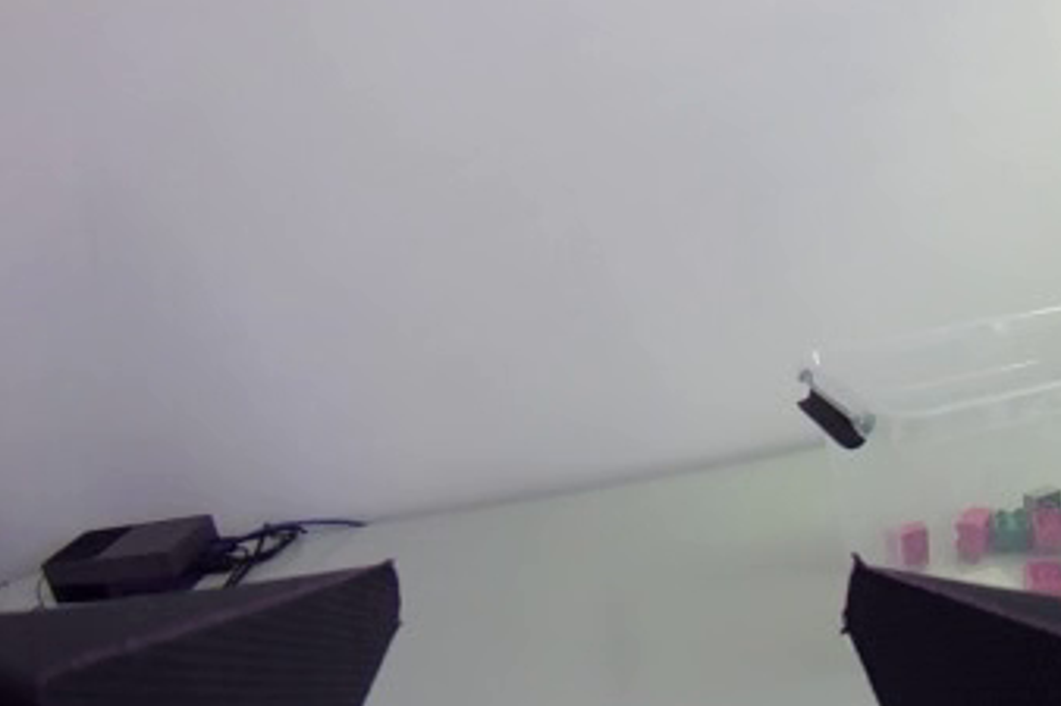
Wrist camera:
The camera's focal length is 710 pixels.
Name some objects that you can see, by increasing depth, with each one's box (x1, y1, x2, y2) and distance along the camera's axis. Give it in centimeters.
- pink cube: [957, 508, 992, 565]; 37.1 cm
- green cube: [989, 508, 1033, 552]; 37.4 cm
- pink cube: [885, 521, 929, 568]; 38.5 cm

